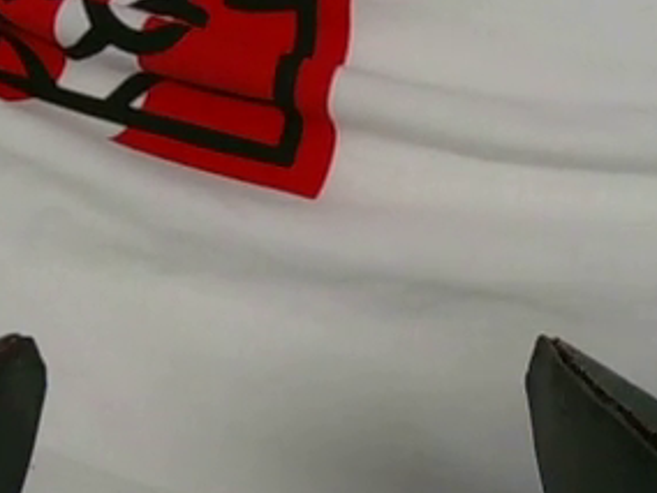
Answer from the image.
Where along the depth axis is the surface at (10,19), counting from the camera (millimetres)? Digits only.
298
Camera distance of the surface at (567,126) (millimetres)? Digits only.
261
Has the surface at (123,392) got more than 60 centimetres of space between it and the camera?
no
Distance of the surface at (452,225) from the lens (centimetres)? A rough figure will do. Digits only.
27
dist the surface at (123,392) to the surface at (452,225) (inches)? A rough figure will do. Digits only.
5
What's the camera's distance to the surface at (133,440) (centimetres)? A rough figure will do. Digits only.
30
